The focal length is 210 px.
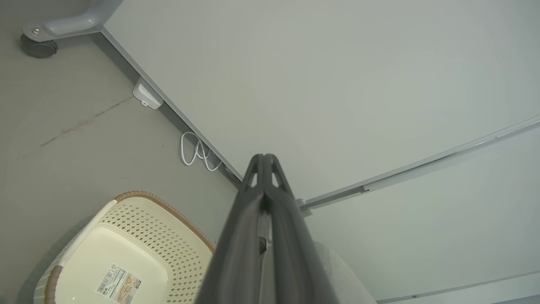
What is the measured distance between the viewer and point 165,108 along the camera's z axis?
770 millimetres

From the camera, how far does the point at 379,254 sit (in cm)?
110.7

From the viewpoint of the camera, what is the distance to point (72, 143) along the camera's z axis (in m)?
0.46

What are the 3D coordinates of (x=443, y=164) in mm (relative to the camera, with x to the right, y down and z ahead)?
(644, 71, 747)

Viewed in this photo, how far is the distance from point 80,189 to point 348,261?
1280 millimetres

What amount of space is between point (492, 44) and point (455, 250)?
40.39 inches

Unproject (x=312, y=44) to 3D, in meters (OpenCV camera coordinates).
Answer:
(0.118, -0.277, 0.566)

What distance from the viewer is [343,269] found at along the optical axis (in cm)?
62.7

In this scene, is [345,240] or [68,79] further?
[345,240]

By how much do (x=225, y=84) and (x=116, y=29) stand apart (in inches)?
13.66

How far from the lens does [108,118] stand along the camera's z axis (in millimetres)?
562

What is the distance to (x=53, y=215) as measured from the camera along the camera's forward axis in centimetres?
37.9

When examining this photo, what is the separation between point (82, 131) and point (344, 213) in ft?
3.26

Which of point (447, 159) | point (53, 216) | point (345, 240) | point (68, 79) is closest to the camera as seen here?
point (53, 216)

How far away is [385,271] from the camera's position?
3.935 feet

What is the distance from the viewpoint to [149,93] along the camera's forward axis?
0.69 meters

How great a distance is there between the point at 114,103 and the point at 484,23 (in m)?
1.03

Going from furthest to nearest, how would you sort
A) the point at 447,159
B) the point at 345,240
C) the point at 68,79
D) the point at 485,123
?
the point at 345,240
the point at 447,159
the point at 485,123
the point at 68,79

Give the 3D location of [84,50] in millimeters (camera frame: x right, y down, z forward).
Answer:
(-543, -277, 576)

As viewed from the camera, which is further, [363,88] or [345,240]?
[345,240]

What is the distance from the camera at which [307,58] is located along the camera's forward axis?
58.7 cm

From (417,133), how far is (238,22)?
67.1 centimetres

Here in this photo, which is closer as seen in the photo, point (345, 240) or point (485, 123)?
point (485, 123)
